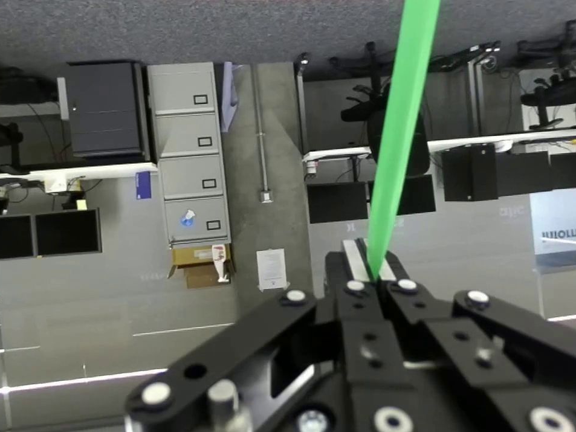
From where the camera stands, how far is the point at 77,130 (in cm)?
273.6

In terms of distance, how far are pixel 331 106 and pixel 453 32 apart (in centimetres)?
111.4

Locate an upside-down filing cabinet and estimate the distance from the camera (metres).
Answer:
(190, 141), 3.012 metres

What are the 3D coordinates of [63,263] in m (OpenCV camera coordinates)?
(-1.950, 0.415, 3.548)

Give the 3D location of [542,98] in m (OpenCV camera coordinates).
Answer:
(1.965, -0.912, 3.256)

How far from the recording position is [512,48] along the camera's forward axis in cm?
333.5

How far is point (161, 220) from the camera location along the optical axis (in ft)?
11.81

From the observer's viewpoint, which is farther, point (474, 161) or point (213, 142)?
point (474, 161)

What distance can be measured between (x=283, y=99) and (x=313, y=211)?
3.022 feet

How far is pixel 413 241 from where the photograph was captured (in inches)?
155.32

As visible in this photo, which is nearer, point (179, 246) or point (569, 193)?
point (179, 246)

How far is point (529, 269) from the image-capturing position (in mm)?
4168

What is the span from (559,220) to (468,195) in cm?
145.1

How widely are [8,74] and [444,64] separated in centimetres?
331.5

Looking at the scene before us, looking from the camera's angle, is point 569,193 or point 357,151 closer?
point 357,151

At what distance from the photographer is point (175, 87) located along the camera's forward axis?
2.97m

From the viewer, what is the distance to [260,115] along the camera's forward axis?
3.21m

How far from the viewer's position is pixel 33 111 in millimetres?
3472
